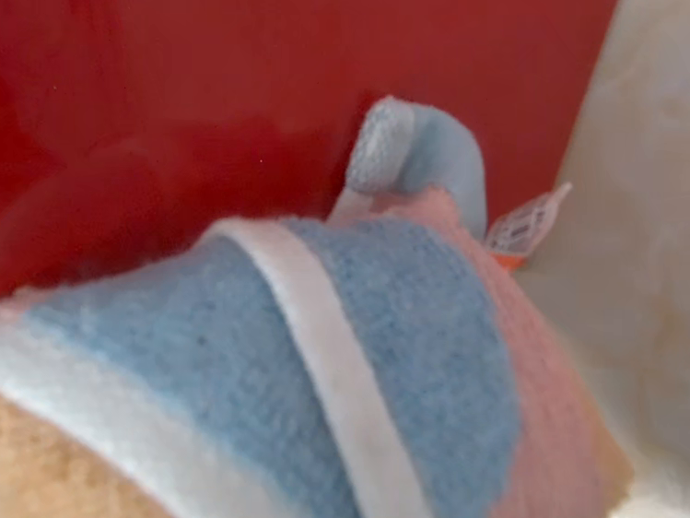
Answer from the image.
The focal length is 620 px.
How far from the camera would you say the point at (x=34, y=147) is in millimeters? Format: JSON

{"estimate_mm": 64}

Which is nearest the camera out of the point at (x=656, y=463) and the point at (x=209, y=12)? Format: JSON

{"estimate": "point at (x=209, y=12)"}

Depth reading at the point at (x=158, y=304) in millimeters? Format: JSON

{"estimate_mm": 64}

please estimate depth for the point at (x=146, y=316)
In millimeters, please. Format: JSON

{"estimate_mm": 63}

What's the distance from my viewpoint to the point at (x=317, y=5) in millimeters? Format: JSON

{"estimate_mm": 80}

